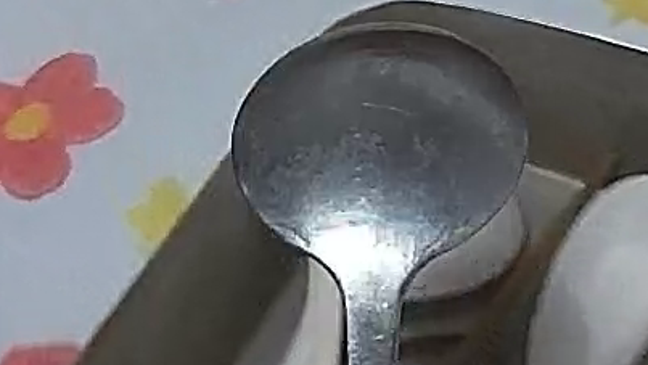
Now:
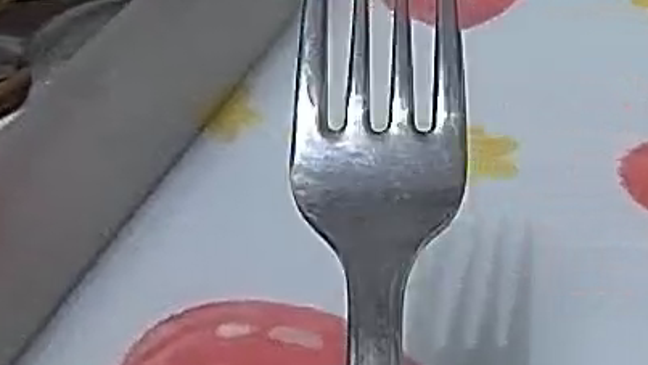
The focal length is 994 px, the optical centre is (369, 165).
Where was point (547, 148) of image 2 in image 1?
out of view
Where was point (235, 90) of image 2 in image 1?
out of view
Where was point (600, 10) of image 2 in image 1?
out of view
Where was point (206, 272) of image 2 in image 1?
out of view
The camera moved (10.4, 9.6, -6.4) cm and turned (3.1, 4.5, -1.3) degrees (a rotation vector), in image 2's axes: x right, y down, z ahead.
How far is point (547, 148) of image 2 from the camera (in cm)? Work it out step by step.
In image 1: out of view, so can't triangulate
Depth: about 26.3 cm
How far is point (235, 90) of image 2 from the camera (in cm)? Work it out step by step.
In image 1: out of view, so can't triangulate
Depth: about 28.7 cm
